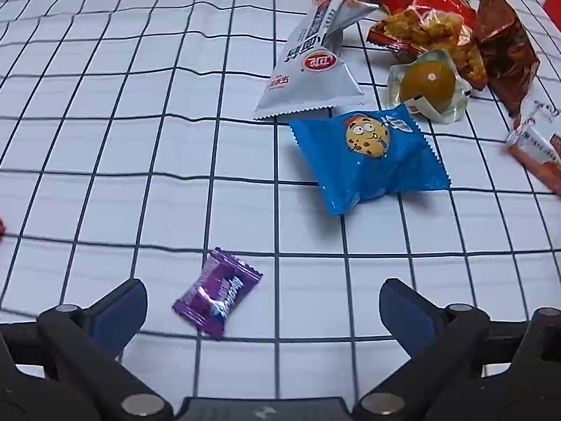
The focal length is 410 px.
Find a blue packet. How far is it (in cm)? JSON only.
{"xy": [360, 156], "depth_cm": 21.0}
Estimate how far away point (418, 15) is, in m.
0.284
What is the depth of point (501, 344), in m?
0.081
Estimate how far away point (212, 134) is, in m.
0.265
